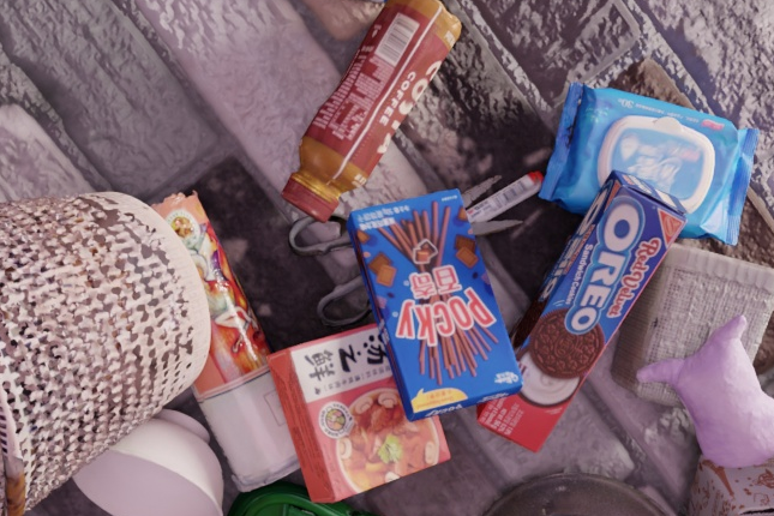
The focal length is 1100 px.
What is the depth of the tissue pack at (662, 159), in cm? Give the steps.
Opposite edges: (555, 142), (748, 185)
Physical size ≈ 14.8 cm
Size in pixels = √((748 − 555)² + (185 − 142)²) = 198 px
Depth = focal length × physical size ÷ size in pixels = 1100 × 14.8 ÷ 198 = 82.2 cm
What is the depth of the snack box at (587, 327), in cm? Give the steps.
Opposite edges: (654, 190), (500, 435)
Physical size ≈ 21.3 cm
Size in pixels = √((654 − 500)² + (435 − 190)²) = 289 px
Depth = focal length × physical size ÷ size in pixels = 1100 × 21.3 ÷ 289 = 81.1 cm
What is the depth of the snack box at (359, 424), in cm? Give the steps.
Opposite edges: (334, 334), (385, 484)
Physical size ≈ 11.6 cm
Size in pixels = √((385 − 334)² + (484 − 334)²) = 158 px
Depth = focal length × physical size ÷ size in pixels = 1100 × 11.6 ÷ 158 = 80.8 cm
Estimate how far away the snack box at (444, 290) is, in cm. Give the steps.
Opposite edges: (401, 199), (467, 407)
Physical size ≈ 15.6 cm
Size in pixels = √((467 − 401)² + (407 − 199)²) = 218 px
Depth = focal length × physical size ÷ size in pixels = 1100 × 15.6 ÷ 218 = 78.7 cm
